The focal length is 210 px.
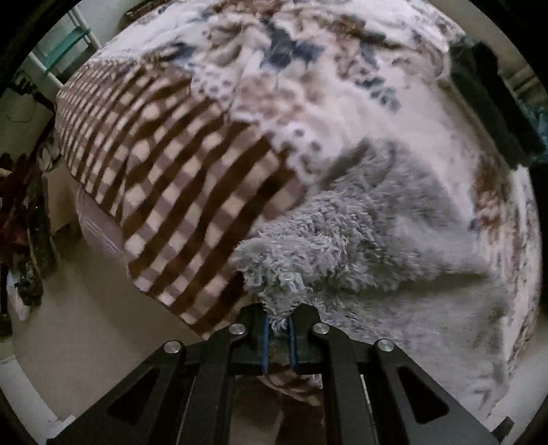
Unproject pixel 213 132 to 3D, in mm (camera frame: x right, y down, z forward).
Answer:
(-57, -90, 171)

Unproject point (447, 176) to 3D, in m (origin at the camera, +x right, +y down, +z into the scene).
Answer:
(0.241, -0.077, 0.214)

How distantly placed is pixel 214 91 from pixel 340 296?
225mm

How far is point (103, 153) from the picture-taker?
0.164m

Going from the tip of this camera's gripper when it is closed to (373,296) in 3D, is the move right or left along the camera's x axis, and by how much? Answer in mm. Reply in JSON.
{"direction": "right", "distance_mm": 72}

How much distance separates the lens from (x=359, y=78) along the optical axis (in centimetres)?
20.8

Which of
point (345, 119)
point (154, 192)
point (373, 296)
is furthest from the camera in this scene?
point (345, 119)

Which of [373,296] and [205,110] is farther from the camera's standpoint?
[205,110]

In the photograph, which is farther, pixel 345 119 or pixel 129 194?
pixel 345 119

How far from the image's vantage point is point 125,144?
6.47 inches

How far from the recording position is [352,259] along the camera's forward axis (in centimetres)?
13.1

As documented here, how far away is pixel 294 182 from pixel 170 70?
0.205 m

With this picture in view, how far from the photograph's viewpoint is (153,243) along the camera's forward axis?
6.39 inches

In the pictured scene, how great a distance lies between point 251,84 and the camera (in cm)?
18.2

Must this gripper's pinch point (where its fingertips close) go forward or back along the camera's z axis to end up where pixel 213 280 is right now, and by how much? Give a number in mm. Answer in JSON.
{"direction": "forward", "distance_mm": 37}

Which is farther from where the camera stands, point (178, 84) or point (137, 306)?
point (137, 306)

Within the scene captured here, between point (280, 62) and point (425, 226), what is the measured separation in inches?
9.26

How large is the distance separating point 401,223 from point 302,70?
0.676ft

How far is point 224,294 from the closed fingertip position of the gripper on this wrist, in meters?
0.060

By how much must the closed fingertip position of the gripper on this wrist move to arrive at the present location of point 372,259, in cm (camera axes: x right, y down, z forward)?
(6.6, -1.5, 0.0)

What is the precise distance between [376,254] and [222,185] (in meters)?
0.130

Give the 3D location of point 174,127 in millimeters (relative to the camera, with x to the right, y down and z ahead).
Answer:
(-98, -101, 168)

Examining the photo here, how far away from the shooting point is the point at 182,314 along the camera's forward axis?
0.169 metres

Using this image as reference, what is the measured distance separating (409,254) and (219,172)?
0.164 meters

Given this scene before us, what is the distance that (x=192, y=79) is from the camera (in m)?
0.178

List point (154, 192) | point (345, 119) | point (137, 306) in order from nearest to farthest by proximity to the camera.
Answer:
point (154, 192) → point (345, 119) → point (137, 306)

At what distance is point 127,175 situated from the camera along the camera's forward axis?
0.150 meters
